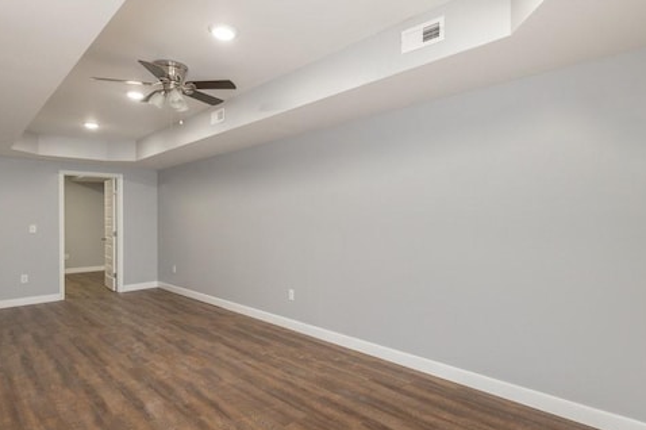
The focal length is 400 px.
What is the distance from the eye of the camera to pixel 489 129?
289 cm

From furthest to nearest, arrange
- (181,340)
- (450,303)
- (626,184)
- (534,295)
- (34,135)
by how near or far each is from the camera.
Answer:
(34,135) > (181,340) > (450,303) > (534,295) > (626,184)

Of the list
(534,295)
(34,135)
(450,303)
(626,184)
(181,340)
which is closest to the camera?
(626,184)

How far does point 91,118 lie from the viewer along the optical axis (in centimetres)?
527

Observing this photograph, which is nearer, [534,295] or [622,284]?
[622,284]

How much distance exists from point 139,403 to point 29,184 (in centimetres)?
533

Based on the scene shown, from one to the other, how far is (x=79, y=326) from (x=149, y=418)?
3122 millimetres

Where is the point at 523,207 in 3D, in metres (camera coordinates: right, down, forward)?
(1.45, -0.05, 2.73)

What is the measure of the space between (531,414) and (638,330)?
35.2 inches

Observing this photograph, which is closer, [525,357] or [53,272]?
[525,357]

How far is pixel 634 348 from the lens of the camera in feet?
7.36

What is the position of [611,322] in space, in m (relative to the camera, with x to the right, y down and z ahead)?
(1.80, 0.67, 2.33)

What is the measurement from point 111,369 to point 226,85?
2722 mm

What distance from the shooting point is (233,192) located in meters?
5.81

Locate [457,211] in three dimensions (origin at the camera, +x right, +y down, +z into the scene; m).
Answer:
(1.10, -0.03, 3.12)

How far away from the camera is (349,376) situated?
339 centimetres

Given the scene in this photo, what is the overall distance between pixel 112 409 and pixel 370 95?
2.99 metres

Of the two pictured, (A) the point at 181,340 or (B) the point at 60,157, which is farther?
(B) the point at 60,157

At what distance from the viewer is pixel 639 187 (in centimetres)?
219

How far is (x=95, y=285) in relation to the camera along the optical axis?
27.1ft

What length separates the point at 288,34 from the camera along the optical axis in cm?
279

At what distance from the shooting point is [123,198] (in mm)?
7612

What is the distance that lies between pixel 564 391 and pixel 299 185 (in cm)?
319
